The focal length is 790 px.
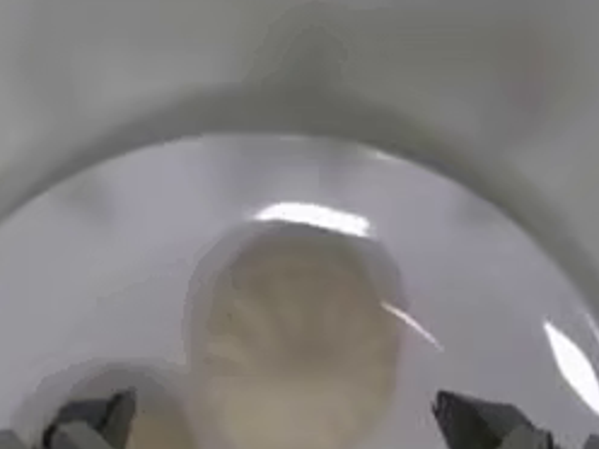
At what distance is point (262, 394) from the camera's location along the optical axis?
30.8cm

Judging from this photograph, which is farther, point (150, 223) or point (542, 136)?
point (542, 136)

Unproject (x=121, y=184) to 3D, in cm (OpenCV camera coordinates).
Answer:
(-6.5, -1.4, 28.4)

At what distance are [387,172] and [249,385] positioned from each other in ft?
0.319

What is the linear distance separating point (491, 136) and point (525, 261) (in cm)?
5.9

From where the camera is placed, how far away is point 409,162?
29.5 cm

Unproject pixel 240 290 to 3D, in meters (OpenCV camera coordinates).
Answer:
(-0.023, 0.026, 0.304)

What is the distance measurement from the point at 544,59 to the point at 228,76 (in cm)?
13.4

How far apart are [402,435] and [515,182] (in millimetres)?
114

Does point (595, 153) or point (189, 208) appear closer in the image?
point (189, 208)

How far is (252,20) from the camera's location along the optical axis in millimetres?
318

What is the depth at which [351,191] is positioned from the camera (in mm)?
299

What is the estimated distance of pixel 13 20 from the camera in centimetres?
30.3

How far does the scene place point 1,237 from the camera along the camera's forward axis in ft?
0.910

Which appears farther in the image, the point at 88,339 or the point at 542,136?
the point at 542,136

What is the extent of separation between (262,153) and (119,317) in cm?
8.2

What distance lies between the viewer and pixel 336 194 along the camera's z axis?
299 millimetres

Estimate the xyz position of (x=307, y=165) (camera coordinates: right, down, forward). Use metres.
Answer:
(0.003, -0.022, 0.293)

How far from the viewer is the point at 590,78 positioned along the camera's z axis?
34.2 cm

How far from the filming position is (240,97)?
0.316 meters

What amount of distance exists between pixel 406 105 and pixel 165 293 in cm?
12.4
